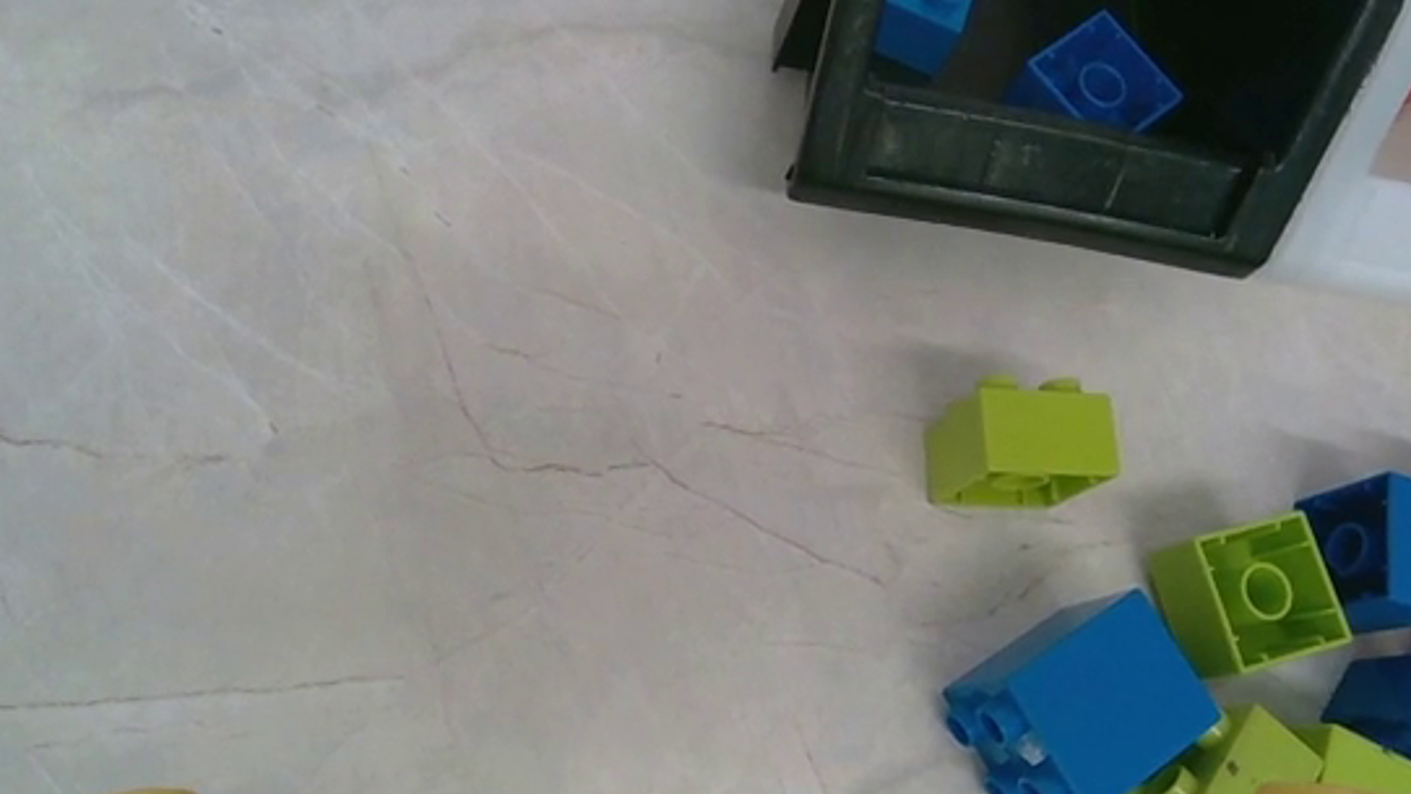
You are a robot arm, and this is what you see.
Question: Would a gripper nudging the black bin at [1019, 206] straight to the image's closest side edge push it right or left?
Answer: right

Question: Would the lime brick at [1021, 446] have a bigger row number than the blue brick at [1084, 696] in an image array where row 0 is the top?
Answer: no

